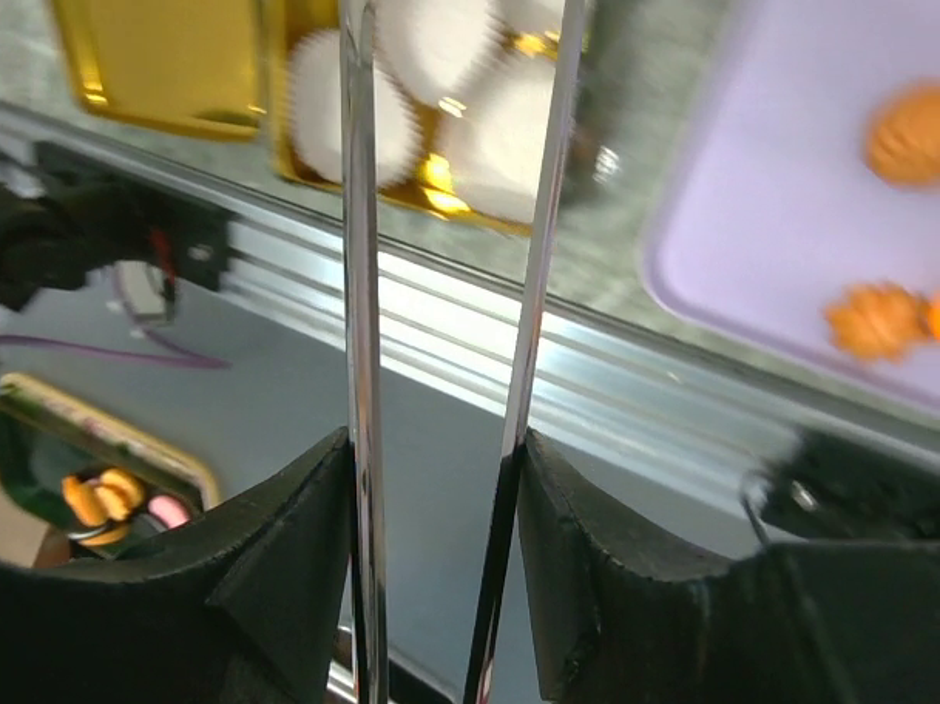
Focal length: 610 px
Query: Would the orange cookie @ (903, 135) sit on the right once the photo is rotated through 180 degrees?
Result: no
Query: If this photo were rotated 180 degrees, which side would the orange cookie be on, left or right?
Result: left
